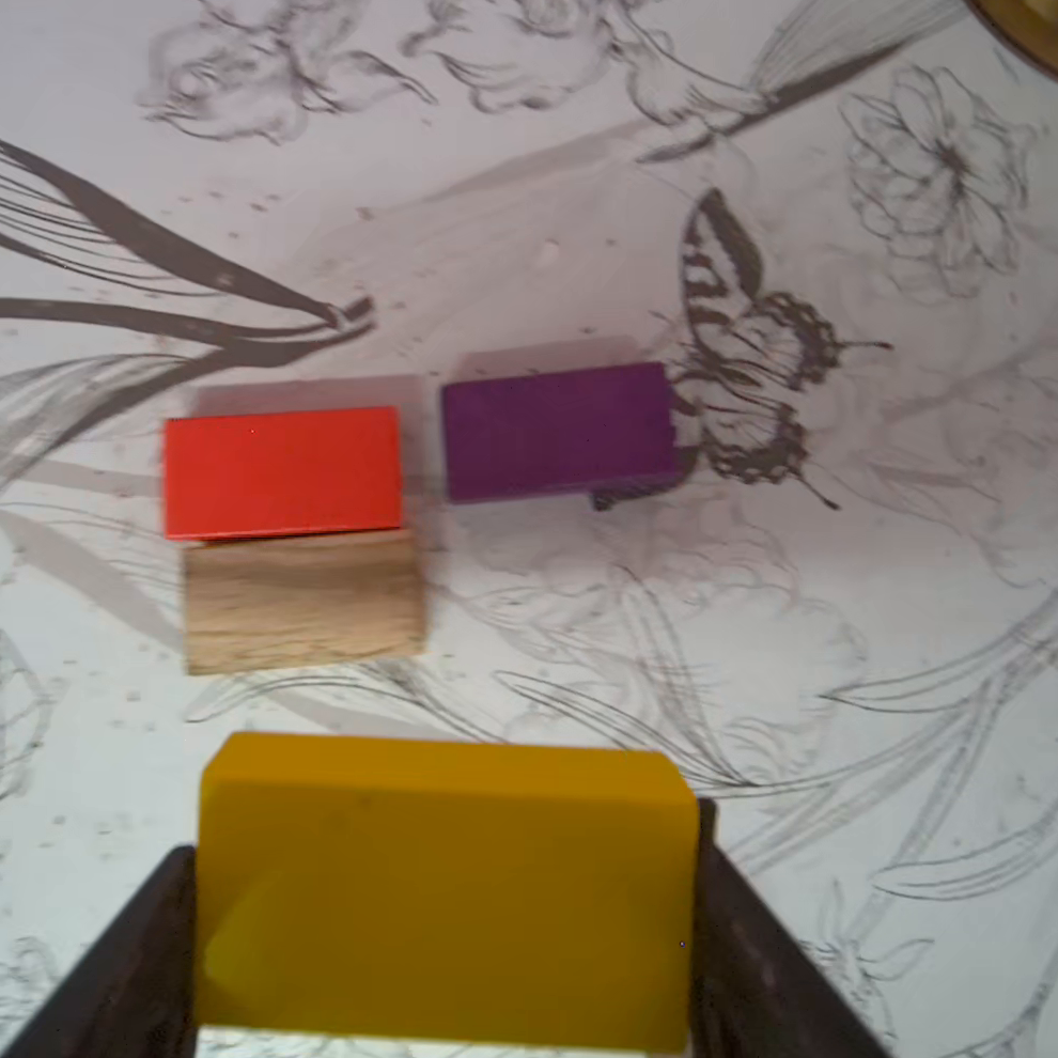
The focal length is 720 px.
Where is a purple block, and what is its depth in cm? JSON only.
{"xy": [559, 432], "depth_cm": 18.5}
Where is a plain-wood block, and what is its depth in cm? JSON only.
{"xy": [289, 602], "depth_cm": 18.1}
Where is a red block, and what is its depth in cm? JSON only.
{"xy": [281, 472], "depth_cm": 18.4}
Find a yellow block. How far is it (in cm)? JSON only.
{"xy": [438, 891], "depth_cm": 8.8}
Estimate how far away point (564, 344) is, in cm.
20.3
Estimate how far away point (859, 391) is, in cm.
20.2
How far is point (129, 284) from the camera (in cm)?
20.5
